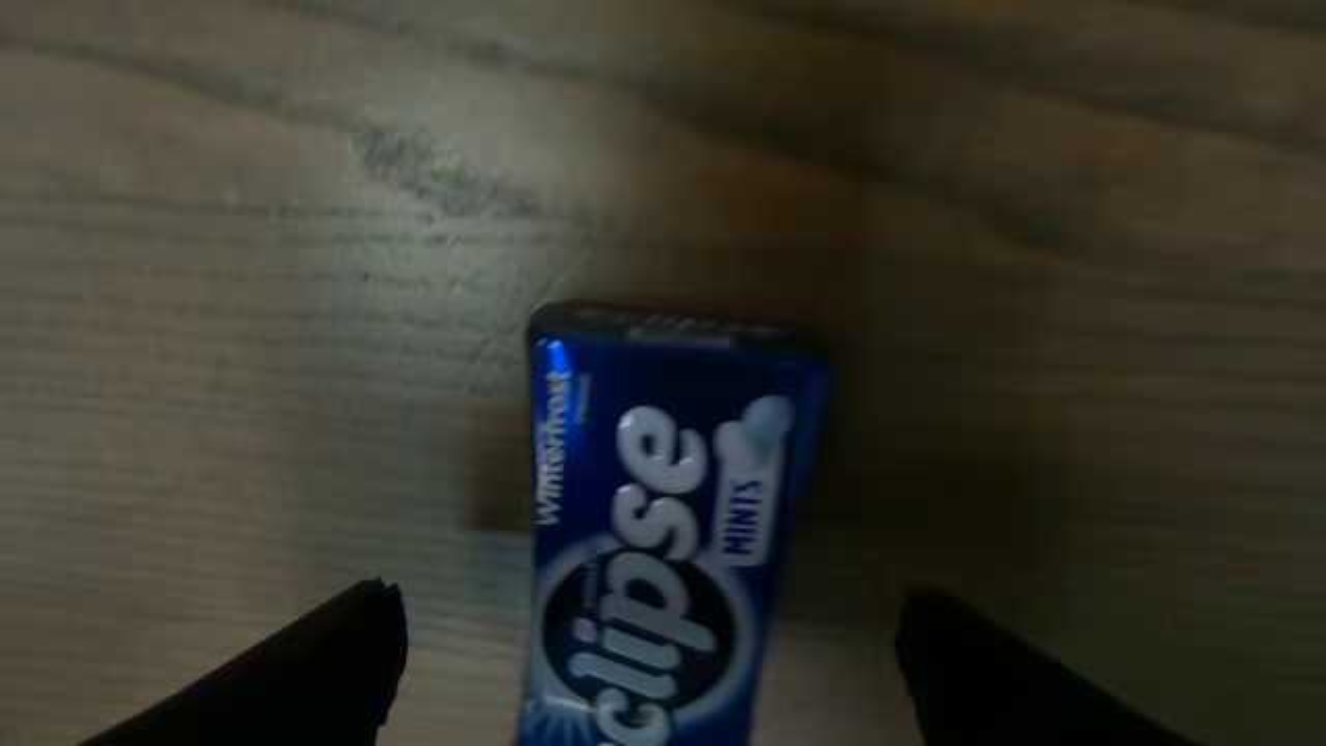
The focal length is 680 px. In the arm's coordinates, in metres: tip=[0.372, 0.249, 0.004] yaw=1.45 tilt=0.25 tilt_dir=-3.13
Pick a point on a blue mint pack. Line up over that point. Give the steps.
Blue mint pack: pixel (674, 517)
Where the gripper would land: (661, 587)
Error right in the picture ≈ 0.001 m
Error up in the picture ≈ 0.016 m
Picture right, in the arm's axes = (cos(yaw), sin(yaw)) = (cos(1.45), sin(1.45)) = (0.121, 0.993)
Picture up, in the arm's axes = (-sin(yaw), cos(yaw)) = (-0.993, 0.121)
Move = error right * picture right + error up * picture up = 0.001 * (0.121, 0.993) + 0.016 * (-0.993, 0.121) = (-0.016, 0.003) m
Goal = tip + move = (0.372, 0.249) + (-0.016, 0.003) = (0.356, 0.252) m
Distance to move = sqrt((-0.016)^2 + 0.003^2) = 0.016 m
Lined up to begin with (within 0.02 m)? 0.016 < 0.02, so yes
